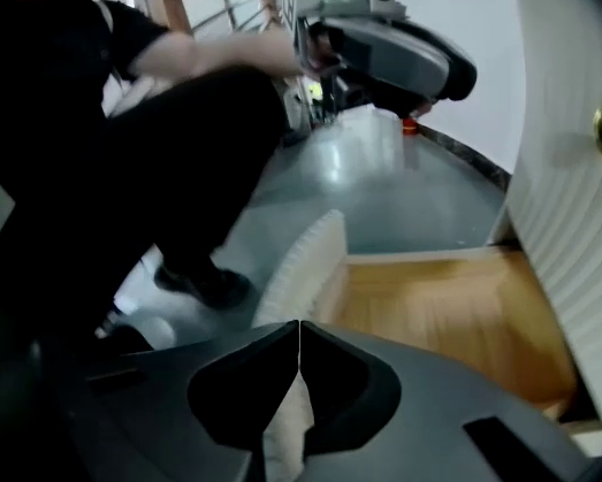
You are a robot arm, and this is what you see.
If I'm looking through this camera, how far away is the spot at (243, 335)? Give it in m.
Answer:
0.083 m
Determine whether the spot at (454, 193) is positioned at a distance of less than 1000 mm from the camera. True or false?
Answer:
True
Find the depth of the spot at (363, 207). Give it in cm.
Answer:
66.9 cm
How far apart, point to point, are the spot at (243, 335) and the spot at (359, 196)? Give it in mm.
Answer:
754 mm
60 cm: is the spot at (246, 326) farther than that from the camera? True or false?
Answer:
False
